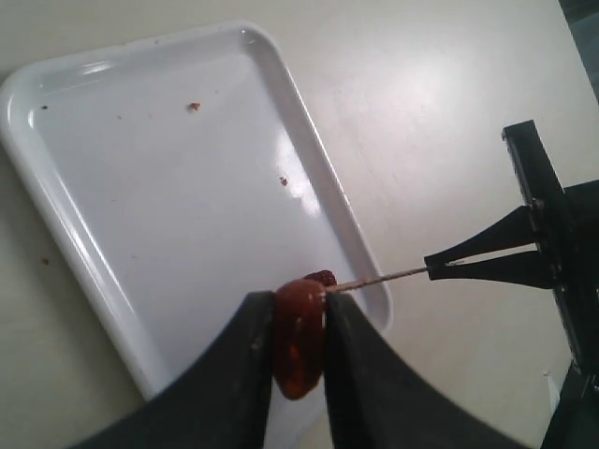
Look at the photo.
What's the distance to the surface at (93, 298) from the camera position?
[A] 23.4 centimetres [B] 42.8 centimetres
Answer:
A
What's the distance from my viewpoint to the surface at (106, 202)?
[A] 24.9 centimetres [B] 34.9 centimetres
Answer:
A
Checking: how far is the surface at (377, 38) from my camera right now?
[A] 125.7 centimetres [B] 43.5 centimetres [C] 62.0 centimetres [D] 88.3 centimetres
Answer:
B
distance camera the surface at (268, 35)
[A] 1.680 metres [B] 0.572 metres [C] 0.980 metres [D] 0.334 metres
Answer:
D
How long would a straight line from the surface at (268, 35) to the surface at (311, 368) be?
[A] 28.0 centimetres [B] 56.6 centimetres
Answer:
A
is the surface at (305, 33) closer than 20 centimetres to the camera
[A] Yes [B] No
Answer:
B
